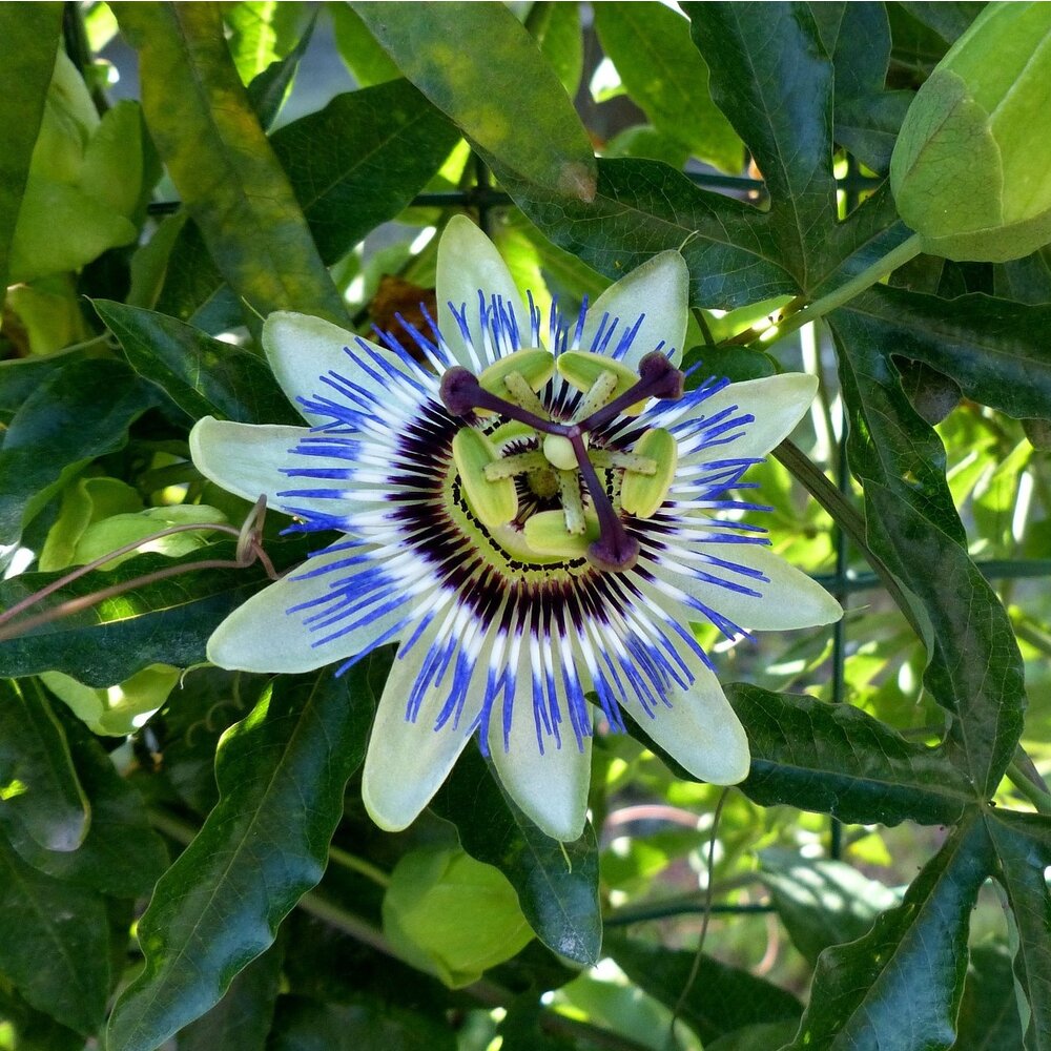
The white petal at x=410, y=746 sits 225 mm from the camera.
